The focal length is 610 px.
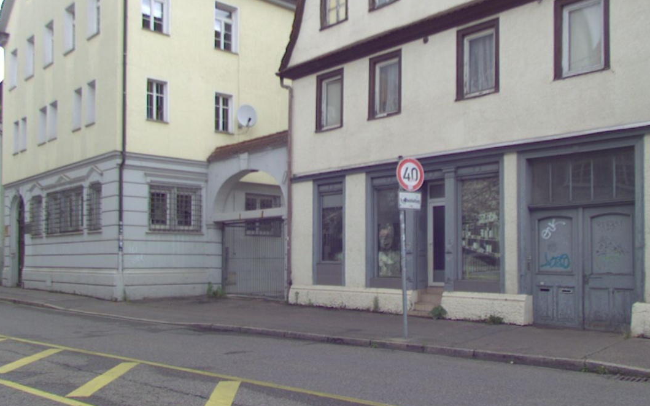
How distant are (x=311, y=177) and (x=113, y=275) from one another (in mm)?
6957

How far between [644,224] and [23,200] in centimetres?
2332

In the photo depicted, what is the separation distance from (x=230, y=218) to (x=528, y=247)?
10510mm

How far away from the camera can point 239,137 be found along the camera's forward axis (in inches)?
866

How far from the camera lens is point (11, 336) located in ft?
37.3

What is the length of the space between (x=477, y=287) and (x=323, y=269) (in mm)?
4816

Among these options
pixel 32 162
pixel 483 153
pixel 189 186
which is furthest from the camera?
pixel 32 162

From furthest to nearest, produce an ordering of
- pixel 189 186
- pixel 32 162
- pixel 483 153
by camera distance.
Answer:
pixel 32 162 → pixel 189 186 → pixel 483 153

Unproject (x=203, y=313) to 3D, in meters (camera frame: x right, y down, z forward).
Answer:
(-3.20, 2.83, 15.93)

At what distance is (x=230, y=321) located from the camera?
46.2ft

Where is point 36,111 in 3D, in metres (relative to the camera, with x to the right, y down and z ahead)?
(-11.39, -3.48, 24.38)

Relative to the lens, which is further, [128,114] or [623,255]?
[128,114]

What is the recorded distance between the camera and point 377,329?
39.3ft

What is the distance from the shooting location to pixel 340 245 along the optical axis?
16.6m

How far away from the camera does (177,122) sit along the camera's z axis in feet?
67.0

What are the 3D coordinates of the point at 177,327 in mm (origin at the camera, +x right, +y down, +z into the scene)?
(-3362, 2752, 13722)

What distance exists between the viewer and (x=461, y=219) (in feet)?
45.1

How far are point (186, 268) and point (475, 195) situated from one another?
35.3ft

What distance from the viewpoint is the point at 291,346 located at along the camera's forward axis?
10.4 metres

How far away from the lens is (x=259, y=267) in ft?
73.6

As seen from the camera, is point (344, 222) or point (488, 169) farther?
point (344, 222)

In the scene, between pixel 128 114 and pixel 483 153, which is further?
pixel 128 114

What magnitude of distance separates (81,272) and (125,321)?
6.63 meters
